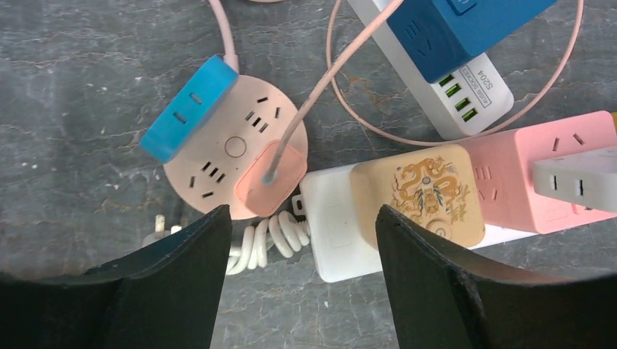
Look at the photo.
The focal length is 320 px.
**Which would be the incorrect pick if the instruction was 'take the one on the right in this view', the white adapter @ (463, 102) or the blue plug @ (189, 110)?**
the blue plug

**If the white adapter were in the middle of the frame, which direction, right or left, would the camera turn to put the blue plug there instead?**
left

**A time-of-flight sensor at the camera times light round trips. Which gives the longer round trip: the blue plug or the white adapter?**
the white adapter

